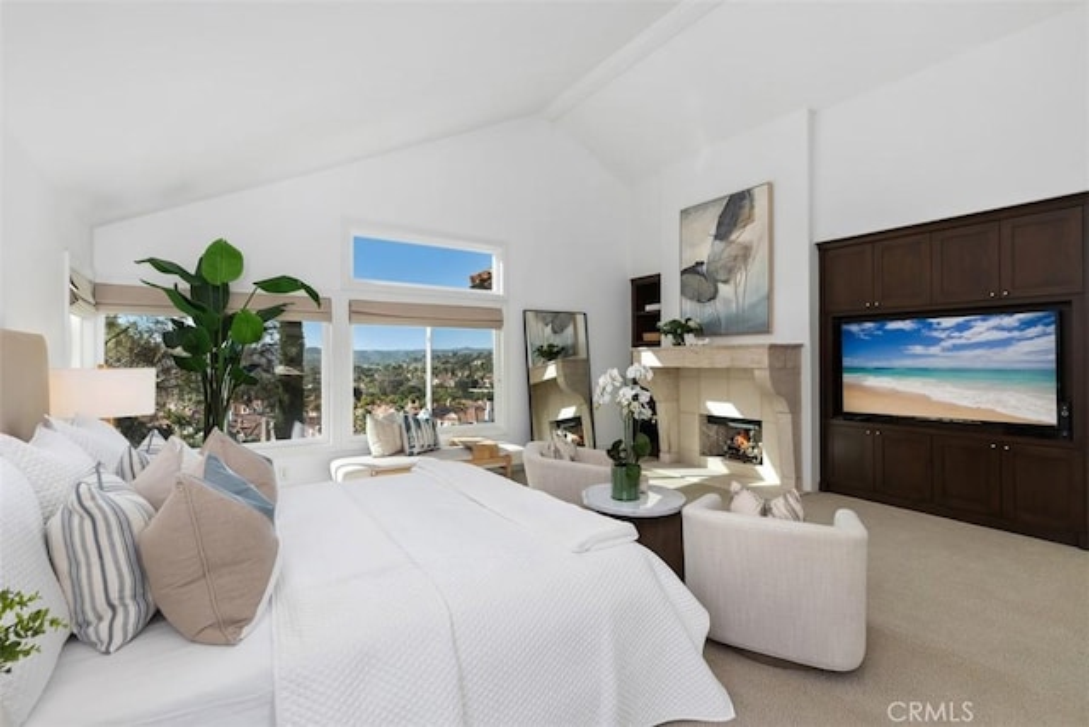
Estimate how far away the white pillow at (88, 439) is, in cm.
207.0
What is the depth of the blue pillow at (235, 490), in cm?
176.2
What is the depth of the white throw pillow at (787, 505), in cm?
222.3
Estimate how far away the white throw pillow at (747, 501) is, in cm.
225.6
